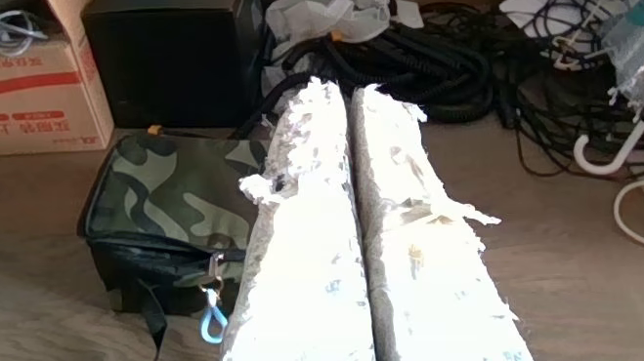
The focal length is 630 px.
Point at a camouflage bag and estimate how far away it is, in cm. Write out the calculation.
Position in the image: (169, 214)
Edges: (163, 310), (176, 137)
Size in the image = √((176 − 163)² + (310 − 137)²) = 173 px
Actual size ≈ 23.7 cm
Depth = focal length × actual size / size in the image = 630 × 23.7 / 173 = 86.3 cm
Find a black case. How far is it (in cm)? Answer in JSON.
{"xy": [174, 14], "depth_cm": 102.3}
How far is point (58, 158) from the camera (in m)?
1.170
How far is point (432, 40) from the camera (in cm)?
125.3
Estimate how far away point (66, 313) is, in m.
0.912
